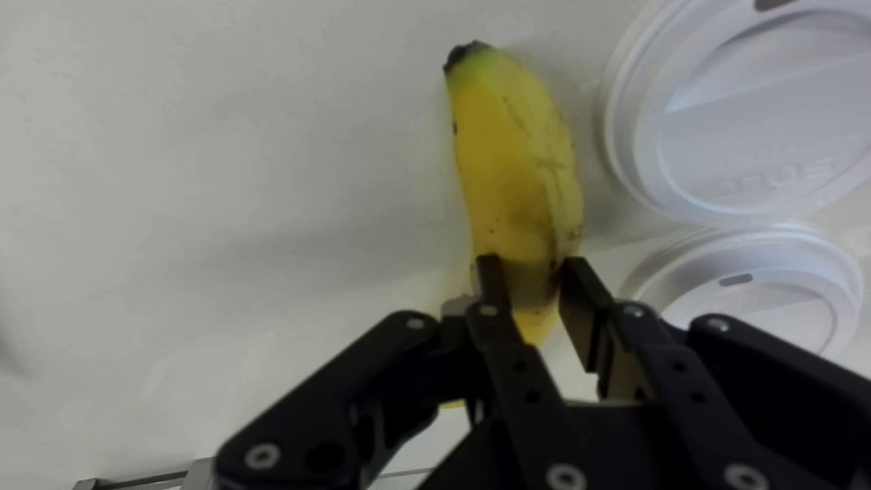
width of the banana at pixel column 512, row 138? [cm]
about 4 centimetres
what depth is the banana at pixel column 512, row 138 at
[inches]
about 6 inches
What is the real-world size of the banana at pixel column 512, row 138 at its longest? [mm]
about 99 millimetres
